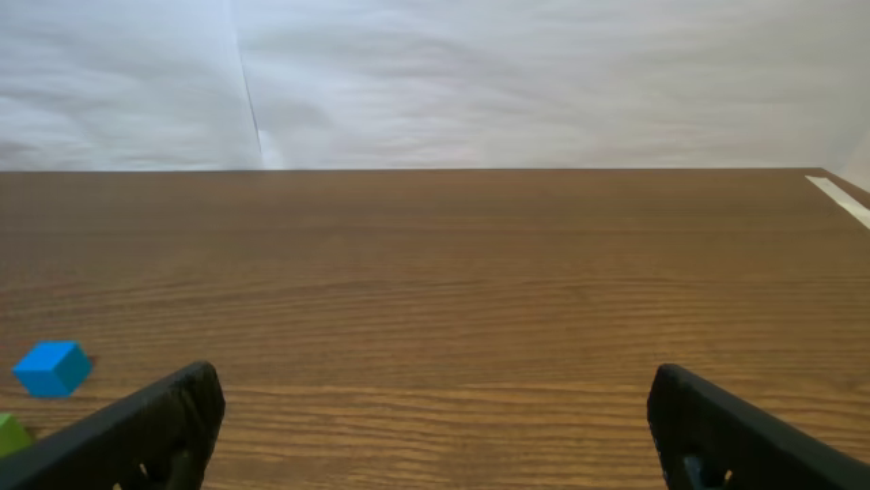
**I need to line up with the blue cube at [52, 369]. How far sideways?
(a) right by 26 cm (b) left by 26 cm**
b

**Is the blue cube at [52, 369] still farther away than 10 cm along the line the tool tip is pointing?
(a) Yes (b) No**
a

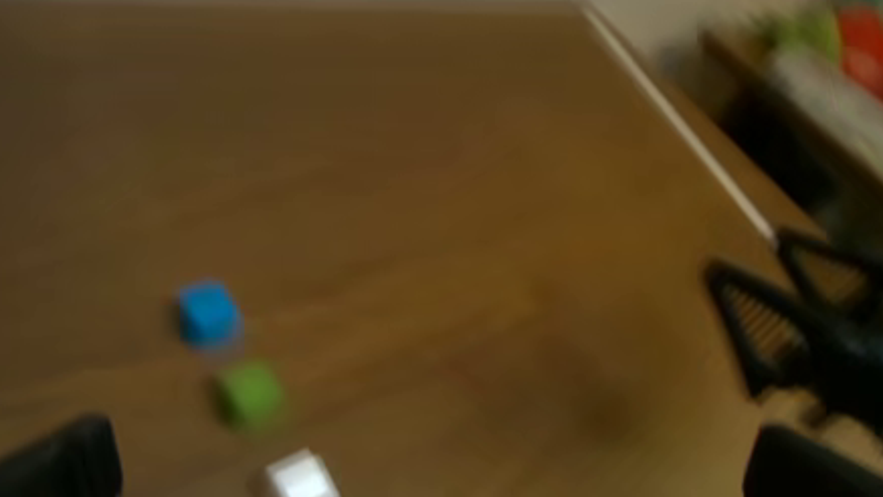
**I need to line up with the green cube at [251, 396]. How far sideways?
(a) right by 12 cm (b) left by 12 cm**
b

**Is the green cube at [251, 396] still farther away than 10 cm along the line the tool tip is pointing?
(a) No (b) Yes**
b

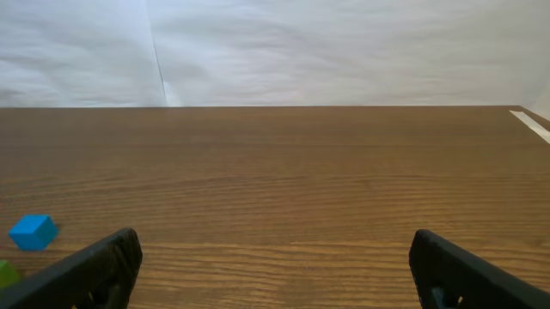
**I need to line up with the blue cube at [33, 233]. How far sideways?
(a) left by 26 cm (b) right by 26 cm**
a

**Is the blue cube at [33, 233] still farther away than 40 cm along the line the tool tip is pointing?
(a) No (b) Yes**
a

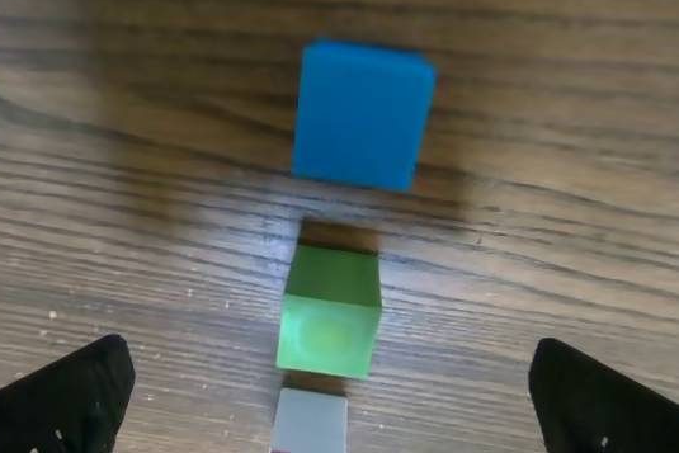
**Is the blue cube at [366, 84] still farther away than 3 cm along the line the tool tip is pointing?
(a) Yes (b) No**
b

